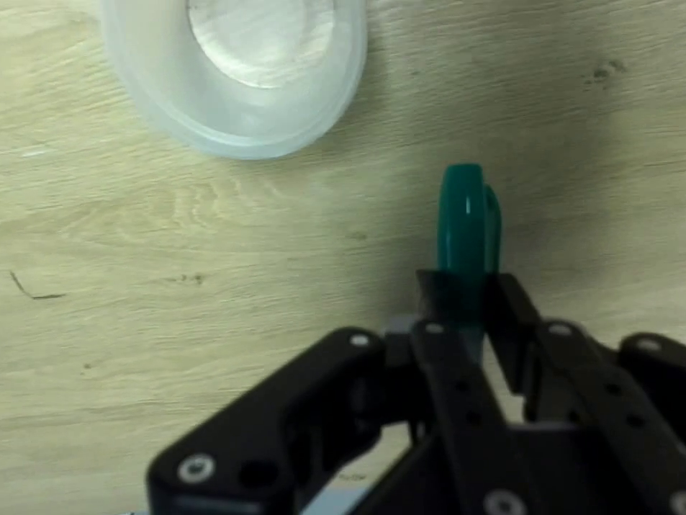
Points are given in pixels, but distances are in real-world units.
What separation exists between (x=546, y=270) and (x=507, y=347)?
9.82 inches

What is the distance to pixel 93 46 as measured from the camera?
0.30 meters

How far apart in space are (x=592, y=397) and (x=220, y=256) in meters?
0.31

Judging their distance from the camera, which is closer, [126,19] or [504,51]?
[126,19]

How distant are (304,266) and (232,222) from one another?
0.06 metres

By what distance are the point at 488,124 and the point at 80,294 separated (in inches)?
12.20

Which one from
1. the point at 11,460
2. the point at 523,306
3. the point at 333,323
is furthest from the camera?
the point at 11,460

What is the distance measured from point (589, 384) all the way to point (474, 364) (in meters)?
0.02

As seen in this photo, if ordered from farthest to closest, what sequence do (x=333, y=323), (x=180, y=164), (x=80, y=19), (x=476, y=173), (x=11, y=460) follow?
(x=11, y=460) > (x=333, y=323) > (x=180, y=164) > (x=80, y=19) > (x=476, y=173)

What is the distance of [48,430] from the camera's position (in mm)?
467

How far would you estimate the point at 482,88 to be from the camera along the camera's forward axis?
312 millimetres

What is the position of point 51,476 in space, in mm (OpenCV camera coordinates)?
(-270, 203, 499)

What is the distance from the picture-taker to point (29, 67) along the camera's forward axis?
312 millimetres

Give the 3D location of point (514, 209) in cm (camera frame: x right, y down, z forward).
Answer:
(11.5, -3.2, 35.0)

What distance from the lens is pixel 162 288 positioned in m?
0.39

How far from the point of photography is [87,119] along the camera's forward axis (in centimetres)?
32.7

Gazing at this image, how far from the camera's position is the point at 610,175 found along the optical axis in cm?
33.8

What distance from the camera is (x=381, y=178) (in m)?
0.34

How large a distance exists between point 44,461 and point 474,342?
475 mm

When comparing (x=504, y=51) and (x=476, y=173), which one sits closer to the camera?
(x=476, y=173)

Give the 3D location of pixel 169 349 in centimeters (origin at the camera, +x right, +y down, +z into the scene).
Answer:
(-13.6, 7.2, 41.9)

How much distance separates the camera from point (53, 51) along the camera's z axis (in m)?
0.31

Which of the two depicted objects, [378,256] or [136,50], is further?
[378,256]
